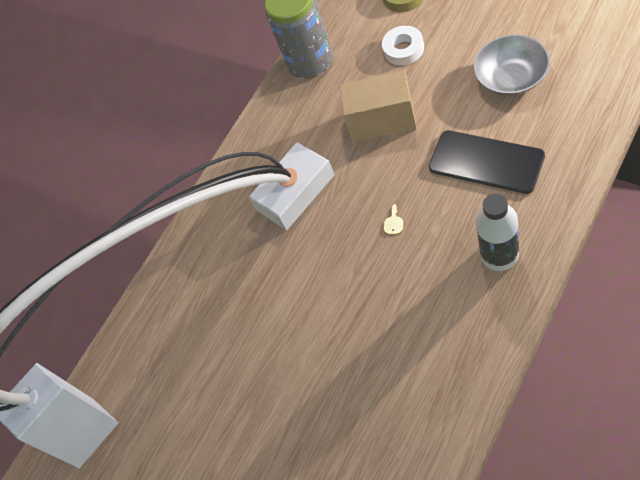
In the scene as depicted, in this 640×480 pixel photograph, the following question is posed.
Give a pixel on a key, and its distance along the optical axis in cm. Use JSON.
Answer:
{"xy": [393, 223], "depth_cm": 116.9}

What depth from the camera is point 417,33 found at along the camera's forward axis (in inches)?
51.23

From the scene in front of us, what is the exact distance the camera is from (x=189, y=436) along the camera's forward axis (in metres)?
1.092

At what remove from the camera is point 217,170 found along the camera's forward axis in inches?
50.77

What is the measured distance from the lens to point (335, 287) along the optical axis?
1.146m

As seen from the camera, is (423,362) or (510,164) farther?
(510,164)

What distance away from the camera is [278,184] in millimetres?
1198

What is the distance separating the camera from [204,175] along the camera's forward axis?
1.291 metres

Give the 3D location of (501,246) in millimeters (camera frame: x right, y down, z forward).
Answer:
(229, 8, 1039)

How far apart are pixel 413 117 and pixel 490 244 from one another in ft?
0.873

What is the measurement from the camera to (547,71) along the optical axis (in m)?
1.194

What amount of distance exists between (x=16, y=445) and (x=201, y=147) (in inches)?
39.34

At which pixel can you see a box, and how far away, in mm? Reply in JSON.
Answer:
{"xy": [377, 106], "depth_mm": 1187}

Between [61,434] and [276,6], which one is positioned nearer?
[61,434]

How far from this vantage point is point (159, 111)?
2631 millimetres

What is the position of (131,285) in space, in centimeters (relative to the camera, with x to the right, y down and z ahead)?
(-28.1, 6.8, 122.6)

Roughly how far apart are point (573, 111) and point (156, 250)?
64.9 centimetres

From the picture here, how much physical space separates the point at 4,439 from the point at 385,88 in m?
1.573

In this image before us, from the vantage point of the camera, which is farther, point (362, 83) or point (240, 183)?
point (362, 83)
